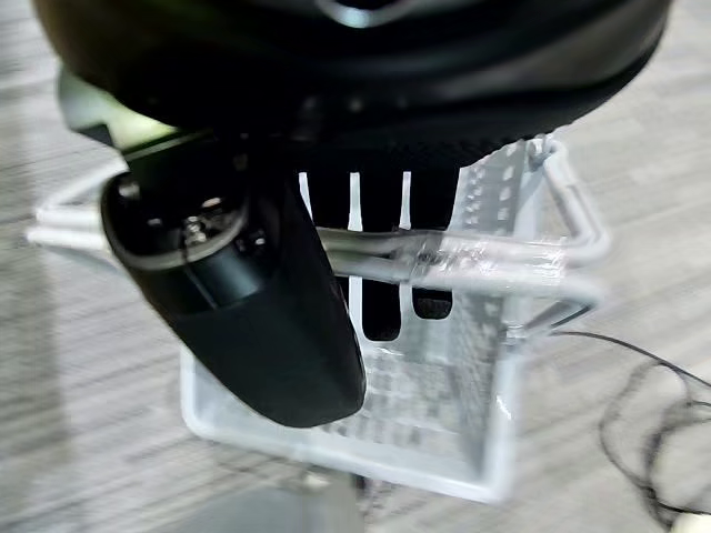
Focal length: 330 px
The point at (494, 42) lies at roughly 44 mm from the camera.
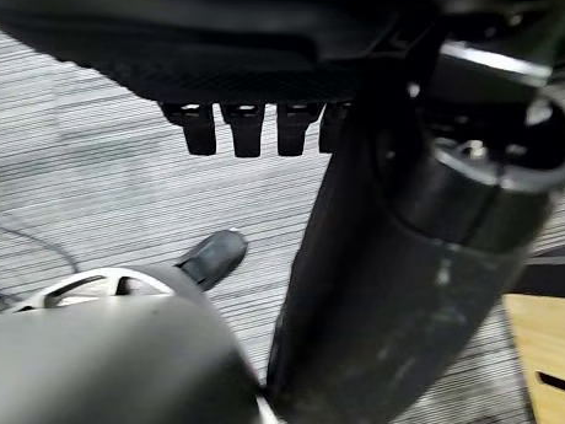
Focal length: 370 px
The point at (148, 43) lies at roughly 55 mm from the camera.
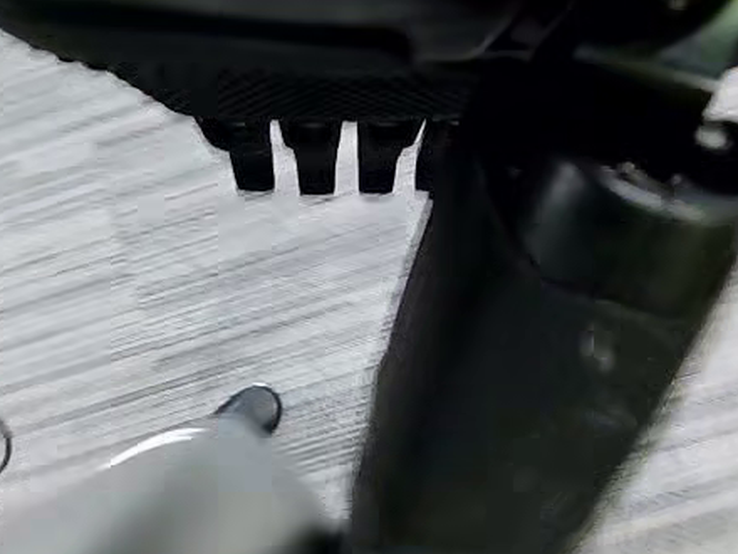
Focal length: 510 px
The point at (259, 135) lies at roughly 121 mm from the camera.
